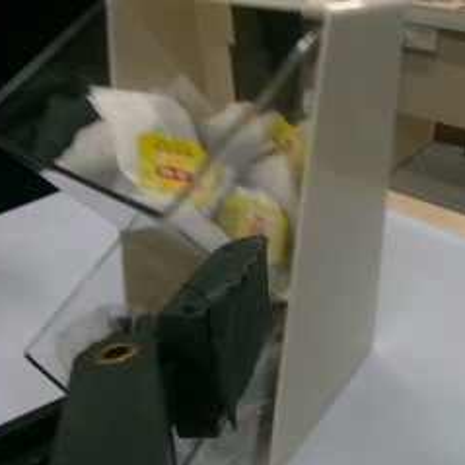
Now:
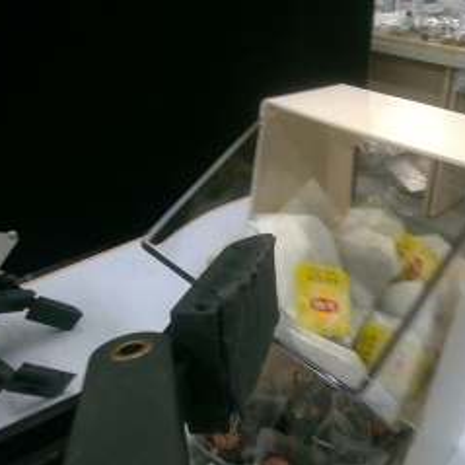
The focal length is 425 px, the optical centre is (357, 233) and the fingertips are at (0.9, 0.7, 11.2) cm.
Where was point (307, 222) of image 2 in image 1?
[159, 101]
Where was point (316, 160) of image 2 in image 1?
[187, 57]
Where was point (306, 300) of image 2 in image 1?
[151, 167]
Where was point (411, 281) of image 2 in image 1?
[275, 155]
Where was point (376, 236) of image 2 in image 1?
[240, 118]
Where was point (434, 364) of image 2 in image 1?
[293, 227]
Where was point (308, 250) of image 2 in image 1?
[156, 122]
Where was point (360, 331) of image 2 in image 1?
[221, 203]
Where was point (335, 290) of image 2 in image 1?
[188, 162]
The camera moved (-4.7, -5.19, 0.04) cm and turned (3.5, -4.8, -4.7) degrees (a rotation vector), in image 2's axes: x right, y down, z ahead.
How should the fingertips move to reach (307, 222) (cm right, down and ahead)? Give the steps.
Same point in image 1: (159, 101)
Lens distortion: small
Corrected for the turn = (159, 101) rotated by (-3.5, 4.8, 4.7) degrees = (213, 119)
Disparity in y = 119 - 222 = -103 px
Pixels from centre = 119 - 233 = -114 px
Depth = (focal length · move down - pixels from centre · move ahead) / disparity = (425 · (-5.19) - (-114) · 0.04) / (-103) = (-2205.75 - (-4.56)) / (-103) = -2201.19 / (-103) = 21.4 cm
Right of the camera = (x - centre x) · depth / focal length = (307 - 357) · 21.4 / 425 = -2.5 cm
Down from the camera = (y - centre y) · depth / focal length = (222 - 233) · 21.4 / 425 = -0.6 cm
Offset = (right, down, depth) - fingertips = (-2.5, -0.6, 21.4) - (0.9, 0.7, 11.2) = (-3.4, -1.3, 10.2) cm
Is that point where the fingertips would close? no
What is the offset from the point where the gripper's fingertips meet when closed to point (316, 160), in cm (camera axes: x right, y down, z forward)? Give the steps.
Same point in image 1: (187, 57)
Lens distortion: small
Corrected for the turn = (187, 57) rotated by (-3.5, 4.8, 4.7) degrees = (243, 80)
Disparity in y = 80 - 160 = -80 px
Pixels from centre = 80 - 233 = -153 px
Depth = (focal length · move down - pixels from centre · move ahead) / disparity = (425 · (-5.19) - (-153) · 0.04) / (-80) = (-2205.75 - (-6.12)) / (-80) = -2199.63 / (-80) = 27.5 cm
Right of the camera = (x - centre x) · depth / focal length = (316 - 357) · 27.5 / 425 = -2.7 cm
Down from the camera = (y - centre y) · depth / focal length = (160 - 233) · 27.5 / 425 = -4.7 cm
Offset = (right, down, depth) - fingertips = (-2.7, -4.7, 27.5) - (0.9, 0.7, 11.2) = (-3.6, -5.4, 16.3) cm
Is that point where the fingertips would close? no
